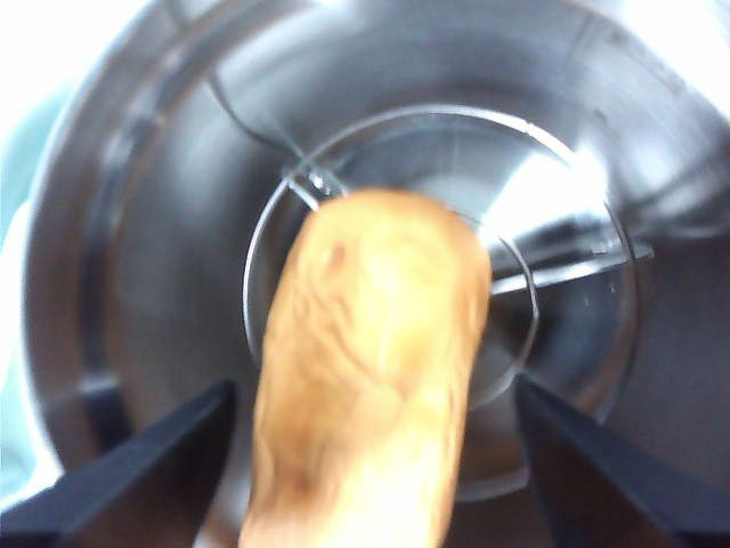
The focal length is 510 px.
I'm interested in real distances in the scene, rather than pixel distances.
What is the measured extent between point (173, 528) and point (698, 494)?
0.284 ft

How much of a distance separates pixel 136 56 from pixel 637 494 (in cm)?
12.5

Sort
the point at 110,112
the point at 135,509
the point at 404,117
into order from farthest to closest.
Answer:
1. the point at 404,117
2. the point at 110,112
3. the point at 135,509

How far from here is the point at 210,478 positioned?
108mm

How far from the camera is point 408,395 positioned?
3.77 inches

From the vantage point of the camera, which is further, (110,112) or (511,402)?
(511,402)

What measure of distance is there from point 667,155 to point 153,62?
120mm

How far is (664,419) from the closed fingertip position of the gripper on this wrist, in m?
0.070

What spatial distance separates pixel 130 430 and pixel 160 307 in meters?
0.031

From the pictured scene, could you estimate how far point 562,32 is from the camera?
0.388 ft

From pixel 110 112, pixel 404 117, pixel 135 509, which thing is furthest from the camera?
pixel 404 117

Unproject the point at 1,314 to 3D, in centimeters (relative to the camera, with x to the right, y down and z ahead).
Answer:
(-11.2, 1.3, 15.5)

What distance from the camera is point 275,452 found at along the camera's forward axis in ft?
0.325

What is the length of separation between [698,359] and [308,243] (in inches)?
3.79

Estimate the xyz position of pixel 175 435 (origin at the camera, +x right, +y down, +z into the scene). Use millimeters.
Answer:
(-36, 30, 94)

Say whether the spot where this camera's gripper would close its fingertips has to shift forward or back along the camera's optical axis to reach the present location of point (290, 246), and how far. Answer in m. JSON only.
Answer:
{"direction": "forward", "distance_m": 0.035}

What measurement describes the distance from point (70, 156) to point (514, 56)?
103mm

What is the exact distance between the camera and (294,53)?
0.419 feet

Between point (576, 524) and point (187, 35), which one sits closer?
point (576, 524)

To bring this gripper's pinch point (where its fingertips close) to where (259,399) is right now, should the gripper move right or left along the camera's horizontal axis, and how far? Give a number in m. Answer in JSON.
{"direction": "left", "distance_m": 0.024}

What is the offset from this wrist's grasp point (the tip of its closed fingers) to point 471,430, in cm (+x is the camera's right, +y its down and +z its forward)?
(2.8, 1.8, 3.1)

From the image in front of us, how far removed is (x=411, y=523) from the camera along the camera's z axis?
0.310 ft

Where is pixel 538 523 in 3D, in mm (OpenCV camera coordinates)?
(45, 69, 143)

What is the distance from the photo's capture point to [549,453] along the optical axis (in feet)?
0.334

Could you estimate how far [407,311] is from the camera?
9.6cm

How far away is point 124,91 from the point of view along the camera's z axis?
114mm
